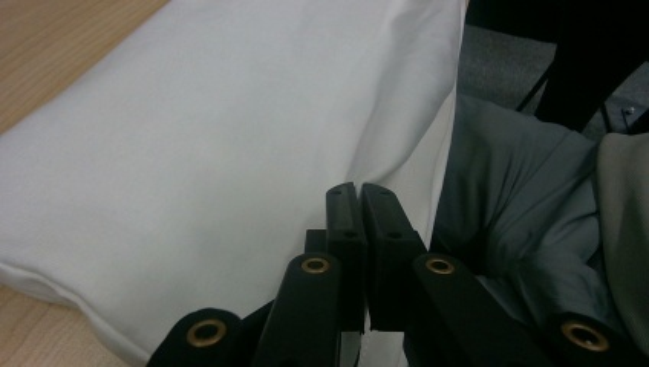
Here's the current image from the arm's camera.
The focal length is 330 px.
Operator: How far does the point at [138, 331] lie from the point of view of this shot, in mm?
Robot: Roughly 100 millimeters.
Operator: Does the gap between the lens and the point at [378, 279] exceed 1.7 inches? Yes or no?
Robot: Yes
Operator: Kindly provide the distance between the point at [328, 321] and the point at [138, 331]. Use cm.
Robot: It comes to 7.7 centimeters.
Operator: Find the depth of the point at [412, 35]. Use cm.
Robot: Around 19.6 centimeters.
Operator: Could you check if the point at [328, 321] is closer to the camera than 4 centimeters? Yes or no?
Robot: No
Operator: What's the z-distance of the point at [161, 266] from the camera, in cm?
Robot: It's 11.5 centimeters away.
